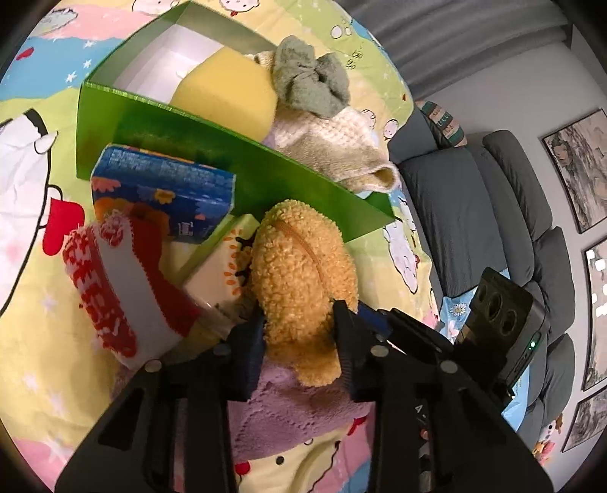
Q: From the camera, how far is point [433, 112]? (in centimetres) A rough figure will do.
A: 84 centimeters
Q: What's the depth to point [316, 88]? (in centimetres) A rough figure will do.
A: 14 centimeters
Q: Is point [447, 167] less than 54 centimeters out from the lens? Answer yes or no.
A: No
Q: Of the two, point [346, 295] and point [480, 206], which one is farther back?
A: Point [480, 206]
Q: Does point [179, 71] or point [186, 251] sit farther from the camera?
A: Point [179, 71]
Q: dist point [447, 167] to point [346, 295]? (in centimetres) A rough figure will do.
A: 91 centimeters
